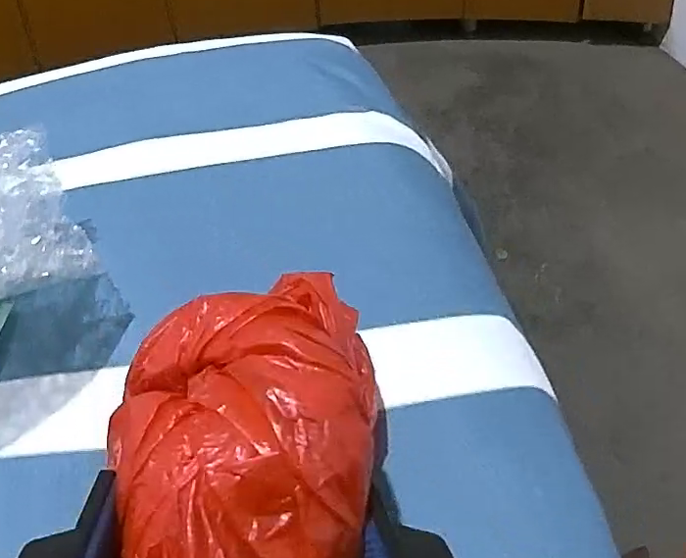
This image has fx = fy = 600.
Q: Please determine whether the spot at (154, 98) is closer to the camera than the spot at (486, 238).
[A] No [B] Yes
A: [B] Yes
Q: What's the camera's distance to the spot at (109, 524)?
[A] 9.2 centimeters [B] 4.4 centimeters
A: [A] 9.2 centimeters
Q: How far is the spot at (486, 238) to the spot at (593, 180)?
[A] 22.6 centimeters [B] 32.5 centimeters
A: [B] 32.5 centimeters
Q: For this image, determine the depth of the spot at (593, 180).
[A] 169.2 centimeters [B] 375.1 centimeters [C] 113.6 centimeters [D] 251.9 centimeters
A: [C] 113.6 centimeters
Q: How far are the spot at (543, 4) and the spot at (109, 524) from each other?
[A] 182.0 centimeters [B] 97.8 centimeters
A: [A] 182.0 centimeters
